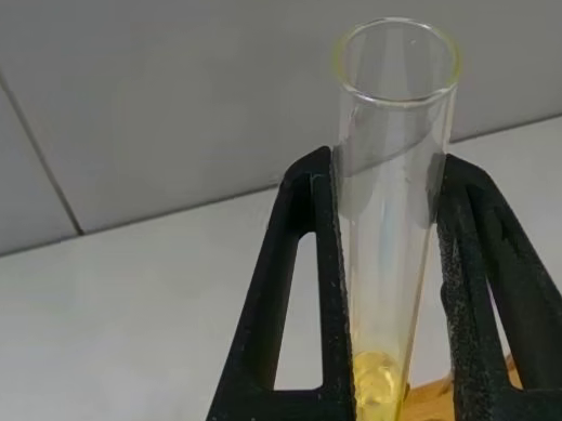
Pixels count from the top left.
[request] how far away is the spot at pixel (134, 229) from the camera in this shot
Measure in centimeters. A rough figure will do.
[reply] 44
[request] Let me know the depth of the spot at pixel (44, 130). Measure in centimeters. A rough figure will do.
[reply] 36
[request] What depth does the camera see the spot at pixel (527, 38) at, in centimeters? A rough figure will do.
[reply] 41
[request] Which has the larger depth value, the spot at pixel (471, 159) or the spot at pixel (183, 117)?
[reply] spot at pixel (471, 159)
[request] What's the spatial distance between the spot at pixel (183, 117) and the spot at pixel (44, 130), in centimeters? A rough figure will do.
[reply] 7
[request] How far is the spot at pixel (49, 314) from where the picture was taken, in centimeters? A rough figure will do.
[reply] 41
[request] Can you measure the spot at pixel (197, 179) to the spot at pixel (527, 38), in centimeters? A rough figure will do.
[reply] 22
